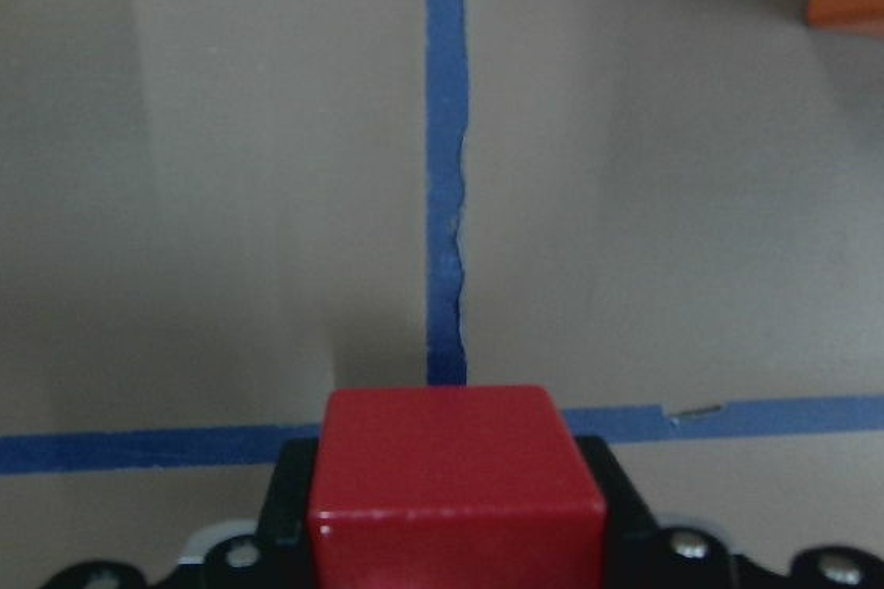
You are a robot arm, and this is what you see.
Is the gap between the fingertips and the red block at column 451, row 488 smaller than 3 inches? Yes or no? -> yes
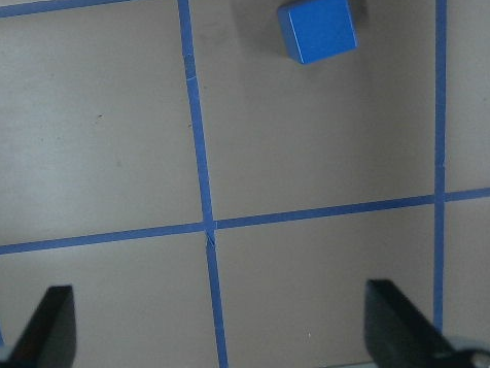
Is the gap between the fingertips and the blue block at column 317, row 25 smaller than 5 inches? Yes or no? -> no
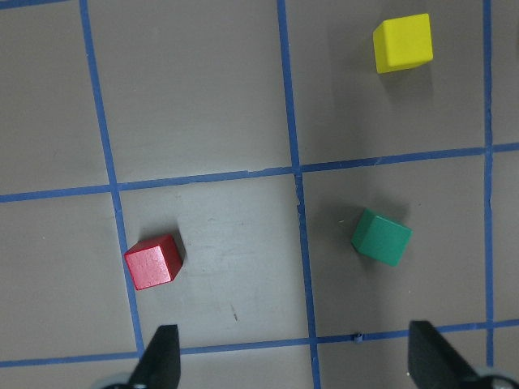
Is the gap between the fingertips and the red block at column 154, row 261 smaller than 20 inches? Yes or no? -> yes
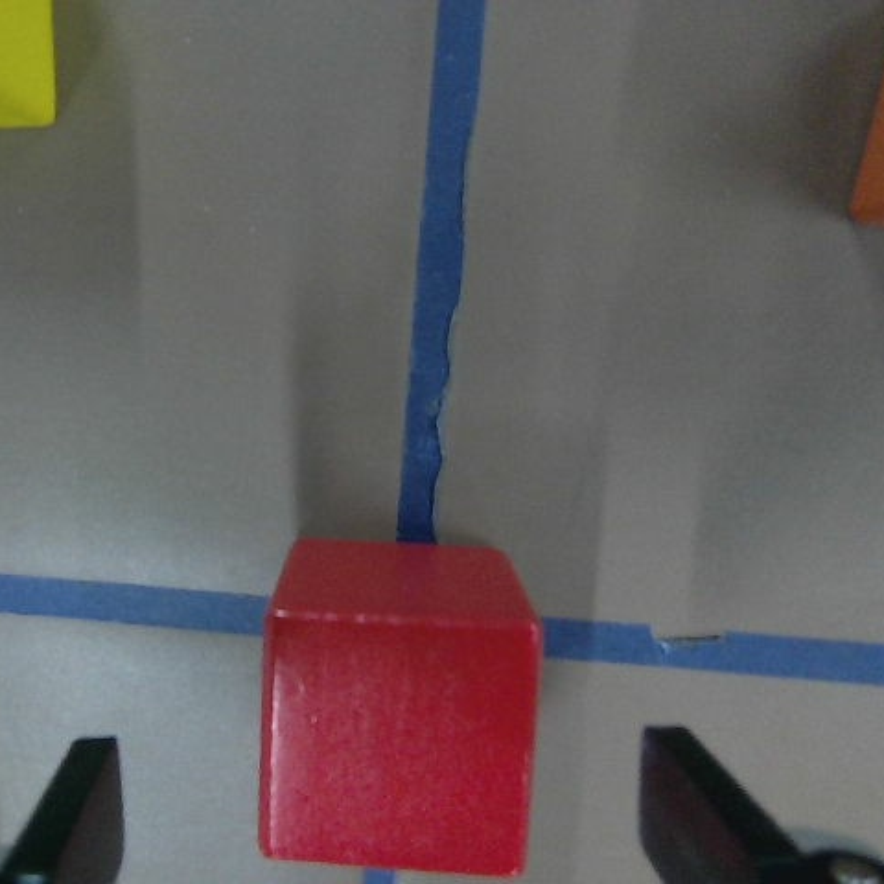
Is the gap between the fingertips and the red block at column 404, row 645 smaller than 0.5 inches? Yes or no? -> no
